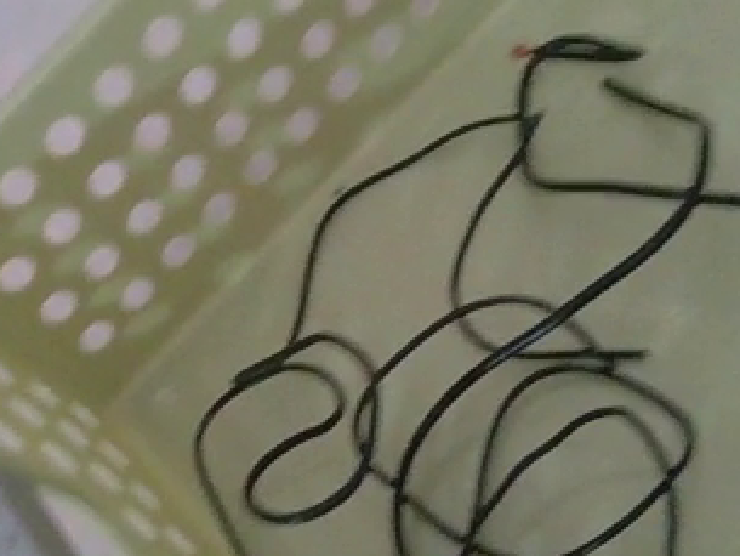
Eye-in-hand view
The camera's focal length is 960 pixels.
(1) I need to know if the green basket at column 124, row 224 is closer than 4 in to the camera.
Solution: No
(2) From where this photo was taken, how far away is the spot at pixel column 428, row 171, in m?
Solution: 0.251 m
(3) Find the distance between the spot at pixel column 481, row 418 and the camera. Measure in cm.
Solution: 21.3 cm
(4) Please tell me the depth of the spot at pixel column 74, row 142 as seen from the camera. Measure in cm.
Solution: 20.4 cm
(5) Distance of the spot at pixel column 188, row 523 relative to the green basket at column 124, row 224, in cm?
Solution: 7.2 cm
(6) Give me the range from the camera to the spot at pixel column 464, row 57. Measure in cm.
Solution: 26.4 cm
